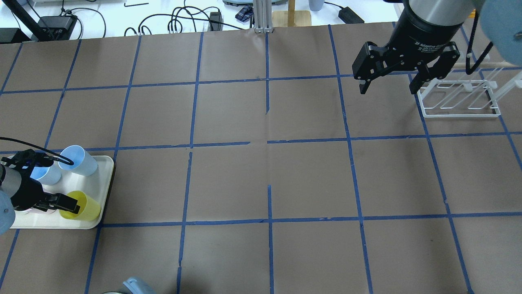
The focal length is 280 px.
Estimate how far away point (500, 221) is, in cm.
75.0
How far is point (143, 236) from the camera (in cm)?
78.3
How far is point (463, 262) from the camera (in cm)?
71.7
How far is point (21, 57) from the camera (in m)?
1.096
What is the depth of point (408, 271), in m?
0.717
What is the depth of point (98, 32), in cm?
122.7
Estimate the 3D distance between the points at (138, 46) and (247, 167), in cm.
65.6
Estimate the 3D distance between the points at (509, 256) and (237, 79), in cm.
91.2
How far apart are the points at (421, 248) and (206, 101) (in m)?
0.761
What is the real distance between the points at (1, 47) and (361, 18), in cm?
143.5
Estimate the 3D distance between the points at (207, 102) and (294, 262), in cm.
56.3
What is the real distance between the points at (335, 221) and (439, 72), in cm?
45.7
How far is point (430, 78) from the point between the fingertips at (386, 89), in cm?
7.1
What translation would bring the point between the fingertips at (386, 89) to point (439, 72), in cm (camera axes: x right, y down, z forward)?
6.1, -1.6, -5.7
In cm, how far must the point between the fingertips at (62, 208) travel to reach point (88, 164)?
13.6
